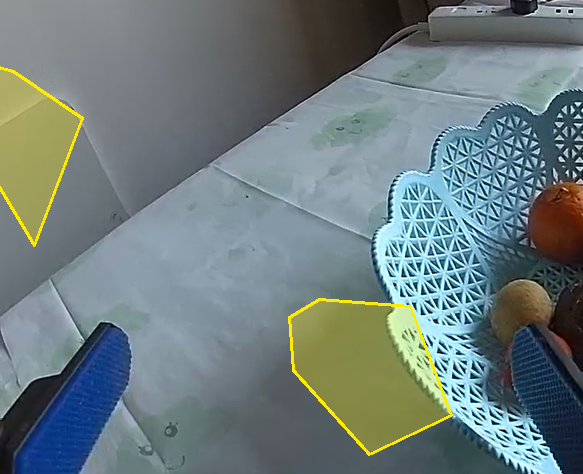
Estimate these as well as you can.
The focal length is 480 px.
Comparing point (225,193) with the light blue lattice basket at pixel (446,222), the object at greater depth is point (225,193).
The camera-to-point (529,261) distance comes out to 20.9 cm.
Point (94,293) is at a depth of 29.0 cm.
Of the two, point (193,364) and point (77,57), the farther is point (77,57).
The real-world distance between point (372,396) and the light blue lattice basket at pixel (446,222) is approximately 8.4 cm.
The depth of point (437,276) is 19.1 cm.
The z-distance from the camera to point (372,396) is 18.6 cm.
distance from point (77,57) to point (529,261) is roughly 56.3 cm
